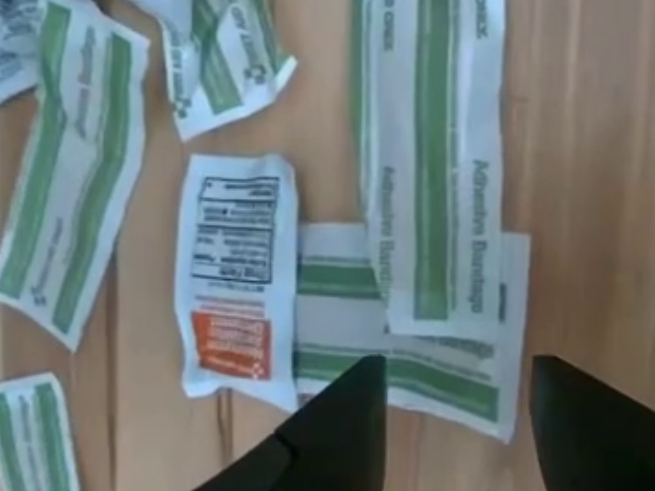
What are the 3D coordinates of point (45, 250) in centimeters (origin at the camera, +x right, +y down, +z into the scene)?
(-7.6, 0.2, 17.6)

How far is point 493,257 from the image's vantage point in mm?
120

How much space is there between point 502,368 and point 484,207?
0.110ft

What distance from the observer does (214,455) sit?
0.157 m

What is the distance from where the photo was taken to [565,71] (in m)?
0.111

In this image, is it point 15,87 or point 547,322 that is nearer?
point 547,322

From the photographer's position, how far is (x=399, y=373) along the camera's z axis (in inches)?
5.14

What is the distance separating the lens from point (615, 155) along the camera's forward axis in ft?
0.355

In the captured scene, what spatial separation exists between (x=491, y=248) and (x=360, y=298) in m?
0.032

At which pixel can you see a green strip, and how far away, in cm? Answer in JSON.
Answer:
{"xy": [434, 148], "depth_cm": 12.4}

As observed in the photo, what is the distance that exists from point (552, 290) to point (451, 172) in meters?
0.032

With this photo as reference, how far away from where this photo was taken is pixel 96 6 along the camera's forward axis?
15.6 centimetres

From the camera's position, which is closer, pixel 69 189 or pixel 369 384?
pixel 369 384

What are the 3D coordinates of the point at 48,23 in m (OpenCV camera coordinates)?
(-0.066, -0.053, 0.156)

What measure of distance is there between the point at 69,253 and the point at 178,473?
0.066 meters

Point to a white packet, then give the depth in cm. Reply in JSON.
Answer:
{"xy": [235, 275], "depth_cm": 14.6}

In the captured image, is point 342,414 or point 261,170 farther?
point 261,170

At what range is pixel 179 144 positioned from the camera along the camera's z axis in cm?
15.3

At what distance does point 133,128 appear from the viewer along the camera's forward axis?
156mm
